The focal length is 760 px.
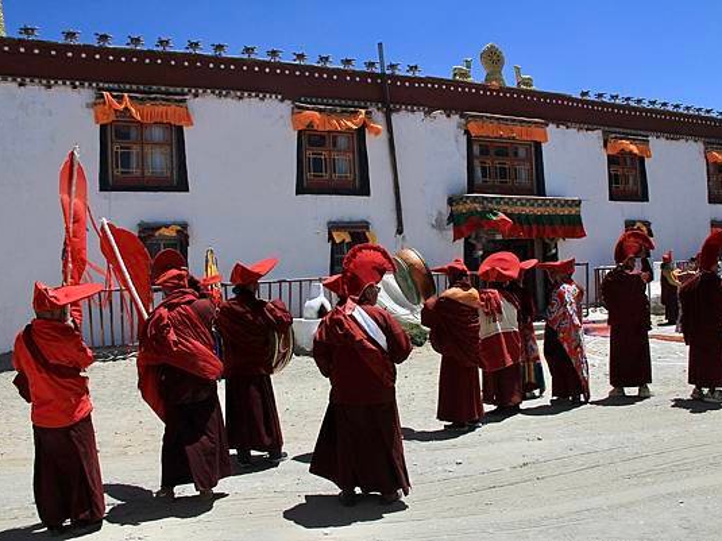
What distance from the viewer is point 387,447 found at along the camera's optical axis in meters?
5.00

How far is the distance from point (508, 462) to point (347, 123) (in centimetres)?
1005

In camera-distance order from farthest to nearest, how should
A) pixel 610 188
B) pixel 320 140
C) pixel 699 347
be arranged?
pixel 610 188, pixel 320 140, pixel 699 347

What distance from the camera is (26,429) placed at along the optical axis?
27.0ft

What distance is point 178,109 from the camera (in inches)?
530

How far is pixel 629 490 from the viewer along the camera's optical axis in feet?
16.7

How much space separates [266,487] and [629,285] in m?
4.74

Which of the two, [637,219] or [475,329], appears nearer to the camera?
[475,329]

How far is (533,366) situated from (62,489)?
5.51 m

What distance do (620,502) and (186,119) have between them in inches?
424

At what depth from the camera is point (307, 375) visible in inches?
425

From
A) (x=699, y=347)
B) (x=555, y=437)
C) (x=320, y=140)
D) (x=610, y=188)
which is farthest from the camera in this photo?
(x=610, y=188)

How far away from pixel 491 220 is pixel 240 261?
534 centimetres

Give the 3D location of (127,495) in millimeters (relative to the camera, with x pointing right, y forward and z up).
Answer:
(-1679, 5493, -1622)

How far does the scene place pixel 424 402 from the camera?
29.9ft

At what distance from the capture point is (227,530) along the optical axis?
4.60m

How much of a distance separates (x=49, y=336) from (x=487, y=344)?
4547mm

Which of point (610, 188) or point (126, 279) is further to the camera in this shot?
point (610, 188)

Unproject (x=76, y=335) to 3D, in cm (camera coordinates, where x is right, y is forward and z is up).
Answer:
(-174, 466, -40)

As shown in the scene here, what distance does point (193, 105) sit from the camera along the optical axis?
45.2 ft

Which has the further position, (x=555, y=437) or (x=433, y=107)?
(x=433, y=107)

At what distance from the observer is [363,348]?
197 inches

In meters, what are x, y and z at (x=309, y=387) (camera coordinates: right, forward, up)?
(-0.68, 10.16, -1.57)
